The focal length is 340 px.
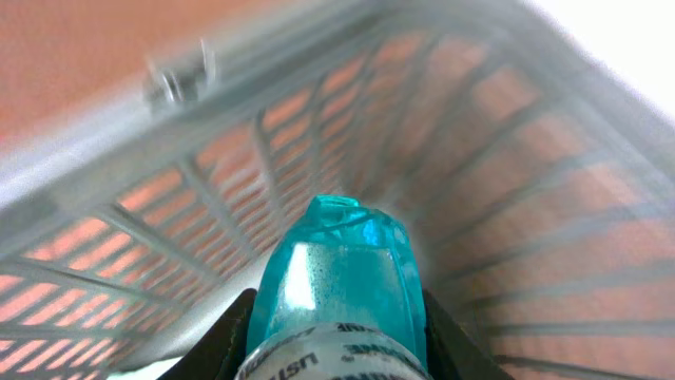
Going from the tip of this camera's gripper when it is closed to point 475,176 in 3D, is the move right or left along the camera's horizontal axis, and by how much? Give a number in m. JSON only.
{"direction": "right", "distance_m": 0.104}

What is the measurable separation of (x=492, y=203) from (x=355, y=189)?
14.9cm

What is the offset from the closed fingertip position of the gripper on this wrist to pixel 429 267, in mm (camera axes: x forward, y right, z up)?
(270, 97, -48)

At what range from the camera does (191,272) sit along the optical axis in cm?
25.9

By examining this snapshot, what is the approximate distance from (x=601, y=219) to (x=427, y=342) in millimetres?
185

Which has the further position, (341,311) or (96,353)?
(96,353)

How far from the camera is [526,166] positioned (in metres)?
0.221

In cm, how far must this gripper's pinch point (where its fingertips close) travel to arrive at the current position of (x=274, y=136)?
13.2

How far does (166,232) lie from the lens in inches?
7.77

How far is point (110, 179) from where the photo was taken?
146 millimetres

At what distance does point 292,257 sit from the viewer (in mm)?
78

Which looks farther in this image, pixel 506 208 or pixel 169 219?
pixel 506 208

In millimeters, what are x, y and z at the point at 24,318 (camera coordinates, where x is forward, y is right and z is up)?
(168, -156, -63)

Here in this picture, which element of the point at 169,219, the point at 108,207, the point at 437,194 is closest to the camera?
the point at 108,207

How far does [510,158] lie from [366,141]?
0.391 ft

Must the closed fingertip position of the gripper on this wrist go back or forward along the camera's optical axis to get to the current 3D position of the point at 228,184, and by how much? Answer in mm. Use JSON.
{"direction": "forward", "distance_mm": 109}

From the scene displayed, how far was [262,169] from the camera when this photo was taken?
0.218 m

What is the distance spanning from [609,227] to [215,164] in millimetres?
226

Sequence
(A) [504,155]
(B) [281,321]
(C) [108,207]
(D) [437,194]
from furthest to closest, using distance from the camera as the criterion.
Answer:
(D) [437,194], (A) [504,155], (C) [108,207], (B) [281,321]

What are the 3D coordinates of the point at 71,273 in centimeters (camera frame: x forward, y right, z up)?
(16.7, -13.3, -4.1)

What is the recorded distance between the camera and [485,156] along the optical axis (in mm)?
242

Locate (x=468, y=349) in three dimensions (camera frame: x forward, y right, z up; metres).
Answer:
(0.064, 0.024, -0.030)

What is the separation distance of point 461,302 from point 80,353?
322 millimetres

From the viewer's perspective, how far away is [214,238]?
0.798 feet

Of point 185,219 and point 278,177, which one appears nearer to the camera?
point 185,219

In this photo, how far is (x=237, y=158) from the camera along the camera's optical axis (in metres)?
0.193

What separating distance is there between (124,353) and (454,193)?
311 millimetres
